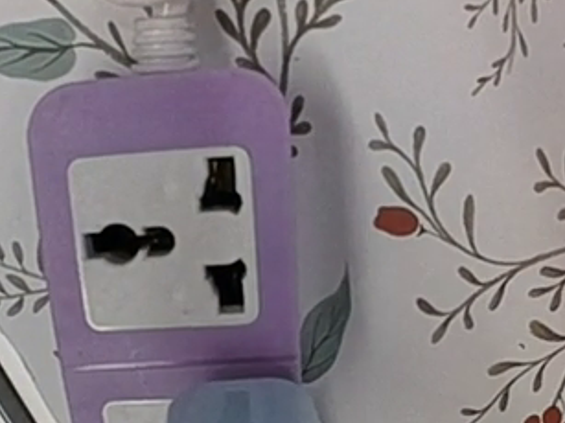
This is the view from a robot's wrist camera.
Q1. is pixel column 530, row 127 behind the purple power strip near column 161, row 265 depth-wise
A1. Yes

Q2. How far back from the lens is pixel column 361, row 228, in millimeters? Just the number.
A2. 147

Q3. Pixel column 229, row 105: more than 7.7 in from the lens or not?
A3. No

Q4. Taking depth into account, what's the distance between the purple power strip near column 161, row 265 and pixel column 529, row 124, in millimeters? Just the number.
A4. 92

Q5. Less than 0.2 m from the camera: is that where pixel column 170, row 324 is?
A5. Yes

